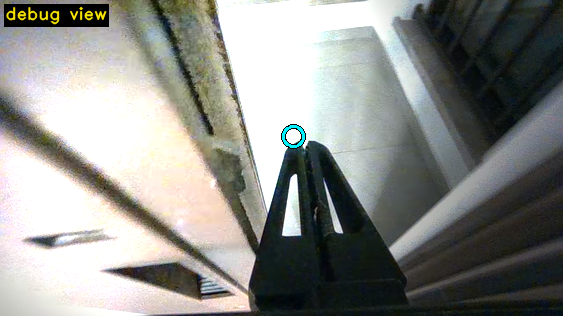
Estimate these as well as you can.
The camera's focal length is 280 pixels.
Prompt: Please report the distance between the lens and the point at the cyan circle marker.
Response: Approx. 1.43 m.

